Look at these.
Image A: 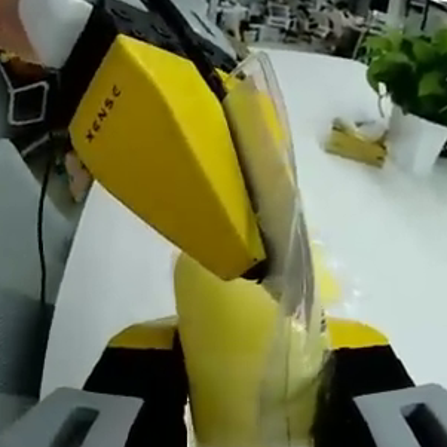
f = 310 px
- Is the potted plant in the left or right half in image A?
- right
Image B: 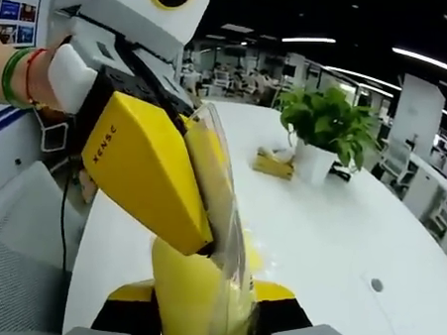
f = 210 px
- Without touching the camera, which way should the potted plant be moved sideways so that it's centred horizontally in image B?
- left
